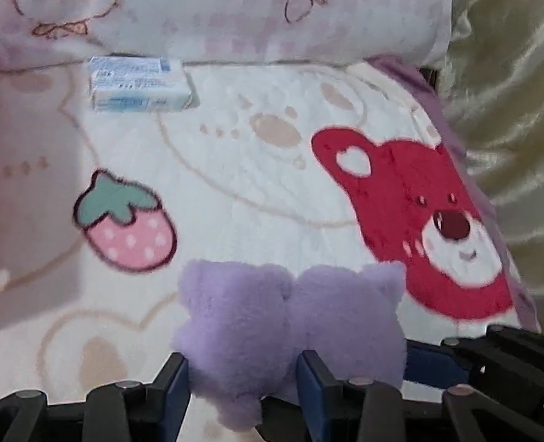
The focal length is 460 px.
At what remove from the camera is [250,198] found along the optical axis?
1.143 ft

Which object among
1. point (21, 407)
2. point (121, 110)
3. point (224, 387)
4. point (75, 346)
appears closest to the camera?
point (21, 407)

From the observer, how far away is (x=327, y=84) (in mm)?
458

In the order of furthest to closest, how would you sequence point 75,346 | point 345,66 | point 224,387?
point 345,66 → point 75,346 → point 224,387

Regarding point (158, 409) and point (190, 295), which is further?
point (190, 295)

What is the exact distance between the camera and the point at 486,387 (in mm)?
164

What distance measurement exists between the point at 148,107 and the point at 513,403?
31.9 cm

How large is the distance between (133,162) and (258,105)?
0.134m

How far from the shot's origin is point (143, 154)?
329 mm

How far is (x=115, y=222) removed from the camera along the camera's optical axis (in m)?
0.293

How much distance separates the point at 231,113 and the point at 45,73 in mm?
161

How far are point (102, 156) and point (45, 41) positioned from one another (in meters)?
0.114

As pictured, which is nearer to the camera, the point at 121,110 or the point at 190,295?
the point at 190,295

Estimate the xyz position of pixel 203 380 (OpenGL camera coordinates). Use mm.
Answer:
(-23, -54, -147)

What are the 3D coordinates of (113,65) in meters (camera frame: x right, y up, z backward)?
(-0.123, 0.125, -0.332)

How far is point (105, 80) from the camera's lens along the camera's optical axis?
32.1cm

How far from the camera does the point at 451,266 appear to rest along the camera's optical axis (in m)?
0.396

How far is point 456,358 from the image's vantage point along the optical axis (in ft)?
0.566

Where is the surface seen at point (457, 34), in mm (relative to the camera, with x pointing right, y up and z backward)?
(366, 369, -792)

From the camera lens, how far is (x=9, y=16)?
0.923ft

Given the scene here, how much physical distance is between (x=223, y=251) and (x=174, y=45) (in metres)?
0.192

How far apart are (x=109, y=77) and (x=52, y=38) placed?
64mm

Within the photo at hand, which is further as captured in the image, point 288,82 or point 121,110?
point 288,82
